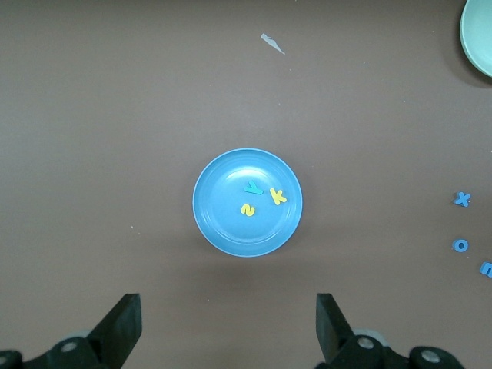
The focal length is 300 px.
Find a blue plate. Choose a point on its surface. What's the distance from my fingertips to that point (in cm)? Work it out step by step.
Where the fingertips would meet: pixel (229, 300), depth ~ 16.4 cm
Blue plate: pixel (247, 194), depth ~ 55.1 cm
Forward = object depth - fingertip depth = 55.1 - 16.4 = 38.7 cm
Right of the fingertips ~ 0.8 cm
Down from the fingertips ~ -5.1 cm
Distance = sqrt(forward**2 + right**2 + down**2) = sqrt(38.7**2 + 0.8**2 + (-5.1)**2) = 39.0 cm
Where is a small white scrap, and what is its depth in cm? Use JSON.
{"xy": [265, 38], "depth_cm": 53.9}
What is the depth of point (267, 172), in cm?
54.7
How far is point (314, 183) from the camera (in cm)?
55.7
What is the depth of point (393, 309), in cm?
57.3
